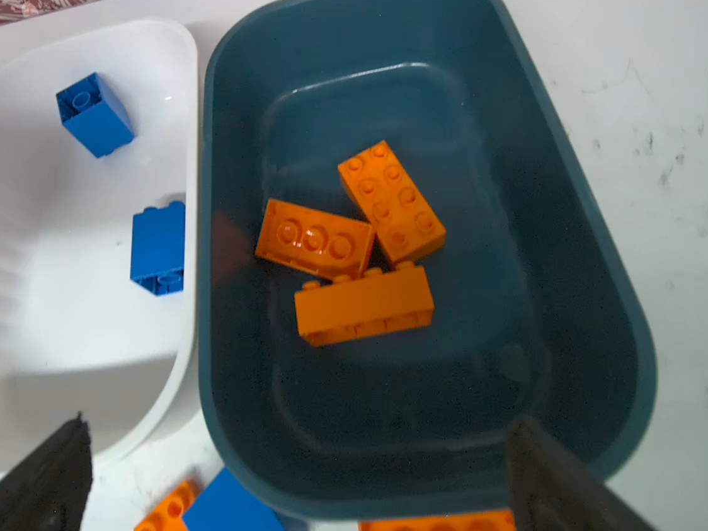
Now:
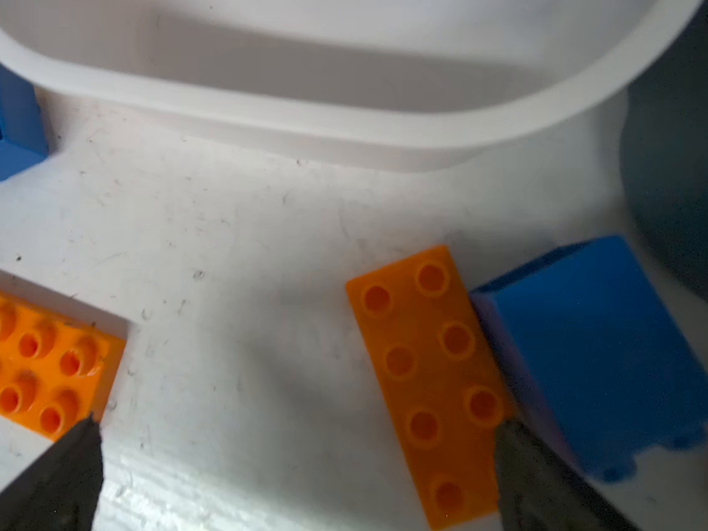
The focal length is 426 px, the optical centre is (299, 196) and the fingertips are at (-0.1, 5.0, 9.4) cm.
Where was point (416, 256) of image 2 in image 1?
[167, 496]
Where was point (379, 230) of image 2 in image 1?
[157, 480]
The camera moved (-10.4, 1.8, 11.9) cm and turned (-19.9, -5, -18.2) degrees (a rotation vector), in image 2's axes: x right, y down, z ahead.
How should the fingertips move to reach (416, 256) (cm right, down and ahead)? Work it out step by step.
Match in image 1: (167, 496)
Lens distortion: small
Without the rotation = (167, 496) rotated by (19.9, 5, 18.2) degrees = (170, 270)
Parallax in x = 170 - 416 = -246 px
Pixels from centre = 170 - 299 = -129 px
Depth = (focal length · move right - pixels from centre · move ahead) / parallax = (426 · (-10.4) - (-129) · 11.9) / (-246) = (-4430.4 - (-1535.1)) / (-246) = -2895.3 / (-246) = 11.8 cm
Right of the camera = (x - centre x) · depth / focal length = (416 - 299) · 11.8 / 426 = 3.2 cm
Down from the camera = (y - centre y) · depth / focal length = (256 - 196) · 11.8 / 426 = 1.7 cm
From the fingertips = (right, down, depth) - fingertips = (3.2, 1.7, 11.8) - (-0.1, 5.0, 9.4) = (3.3, -3.3, 2.4) cm
Is that point where the fingertips would close? no
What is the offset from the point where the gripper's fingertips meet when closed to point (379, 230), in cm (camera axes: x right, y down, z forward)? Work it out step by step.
Match in image 1: (157, 480)
Lens distortion: small
Without the rotation = (157, 480) rotated by (19.9, 5, 18.2) degrees = (165, 256)
Parallax in x = 165 - 379 = -214 px
Pixels from centre = 165 - 299 = -134 px
Depth = (focal length · move right - pixels from centre · move ahead) / parallax = (426 · (-10.4) - (-134) · 11.9) / (-214) = (-4430.4 - (-1594.6)) / (-214) = -2835.8 / (-214) = 13.3 cm
Right of the camera = (x - centre x) · depth / focal length = (379 - 299) · 13.3 / 426 = 2.5 cm
Down from the camera = (y - centre y) · depth / focal length = (230 - 196) · 13.3 / 426 = 1.1 cm
From the fingertips = (right, down, depth) - fingertips = (2.5, 1.1, 13.3) - (-0.1, 5.0, 9.4) = (2.6, -3.9, 3.9) cm
Is that point where the fingertips would close? no
